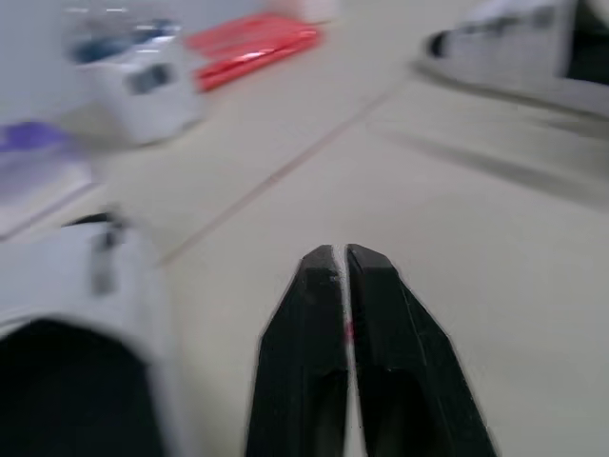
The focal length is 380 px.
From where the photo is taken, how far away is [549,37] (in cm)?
28.8

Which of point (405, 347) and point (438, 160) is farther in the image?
point (438, 160)

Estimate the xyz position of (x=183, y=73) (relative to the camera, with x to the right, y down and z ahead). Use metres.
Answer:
(-0.127, -0.164, 0.391)

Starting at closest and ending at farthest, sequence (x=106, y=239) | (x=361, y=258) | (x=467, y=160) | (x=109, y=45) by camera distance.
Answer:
1. (x=361, y=258)
2. (x=106, y=239)
3. (x=467, y=160)
4. (x=109, y=45)

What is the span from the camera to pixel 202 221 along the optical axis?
0.271 m

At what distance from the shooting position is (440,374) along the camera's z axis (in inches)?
2.36

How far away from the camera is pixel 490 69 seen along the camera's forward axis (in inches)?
12.61

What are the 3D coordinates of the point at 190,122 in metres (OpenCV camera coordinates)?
(-0.124, -0.117, 0.408)

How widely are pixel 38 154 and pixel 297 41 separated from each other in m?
0.348

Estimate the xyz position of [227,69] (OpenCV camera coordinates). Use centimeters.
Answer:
(-9.8, -20.6, 47.9)

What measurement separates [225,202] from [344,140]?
0.113 m

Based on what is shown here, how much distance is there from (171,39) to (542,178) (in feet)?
1.155

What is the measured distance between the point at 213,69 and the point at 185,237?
11.68 inches

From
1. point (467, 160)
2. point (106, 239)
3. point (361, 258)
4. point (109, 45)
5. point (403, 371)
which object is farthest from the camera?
point (109, 45)

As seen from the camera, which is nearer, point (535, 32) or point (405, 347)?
point (405, 347)

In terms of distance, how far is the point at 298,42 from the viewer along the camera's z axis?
1.689 ft

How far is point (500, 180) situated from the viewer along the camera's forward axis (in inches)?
9.58

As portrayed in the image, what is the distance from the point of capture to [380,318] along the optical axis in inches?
2.63

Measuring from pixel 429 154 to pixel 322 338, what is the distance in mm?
245

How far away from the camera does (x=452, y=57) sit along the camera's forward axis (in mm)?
340

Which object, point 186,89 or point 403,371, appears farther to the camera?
point 186,89

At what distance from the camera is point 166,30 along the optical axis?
14.72 inches
